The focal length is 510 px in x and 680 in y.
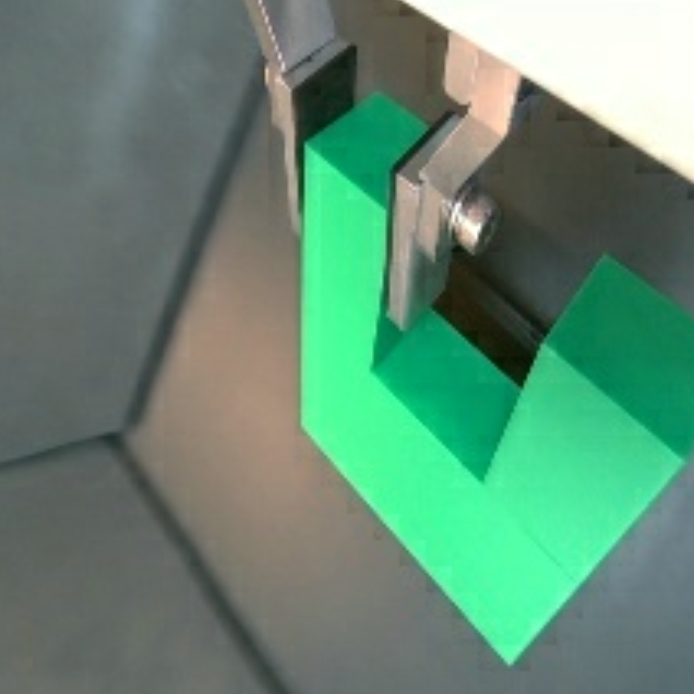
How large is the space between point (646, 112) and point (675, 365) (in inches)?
2.12

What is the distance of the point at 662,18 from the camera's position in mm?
62

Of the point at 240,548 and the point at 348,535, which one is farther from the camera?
the point at 240,548

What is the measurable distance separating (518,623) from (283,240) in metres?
0.224

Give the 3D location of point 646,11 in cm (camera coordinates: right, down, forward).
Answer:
(3.7, -3.1, 6.3)

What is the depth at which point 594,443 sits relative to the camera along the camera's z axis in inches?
4.20

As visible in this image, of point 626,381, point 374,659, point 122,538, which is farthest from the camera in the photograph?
point 122,538

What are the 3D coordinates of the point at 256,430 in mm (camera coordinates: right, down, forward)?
(-59, 41, 335)

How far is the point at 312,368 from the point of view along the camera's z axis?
0.181 metres

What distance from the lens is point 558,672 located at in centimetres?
24.9

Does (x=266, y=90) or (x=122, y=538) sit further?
(x=122, y=538)

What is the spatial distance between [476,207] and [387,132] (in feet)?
0.135

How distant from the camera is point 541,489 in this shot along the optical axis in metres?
0.124

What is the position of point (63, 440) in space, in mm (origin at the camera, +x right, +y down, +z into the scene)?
(-213, 53, 378)

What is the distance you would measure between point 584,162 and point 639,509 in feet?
0.571

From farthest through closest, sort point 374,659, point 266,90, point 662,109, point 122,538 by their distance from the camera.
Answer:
point 122,538 > point 266,90 > point 374,659 > point 662,109

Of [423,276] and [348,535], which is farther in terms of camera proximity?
[348,535]

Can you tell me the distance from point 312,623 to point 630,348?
0.259 meters

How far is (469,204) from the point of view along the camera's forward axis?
4.28 inches

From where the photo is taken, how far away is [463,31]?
0.081 meters

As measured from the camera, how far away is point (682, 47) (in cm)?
6.2

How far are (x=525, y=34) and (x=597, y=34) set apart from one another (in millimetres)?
10

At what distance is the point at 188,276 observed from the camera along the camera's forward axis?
36.2 centimetres
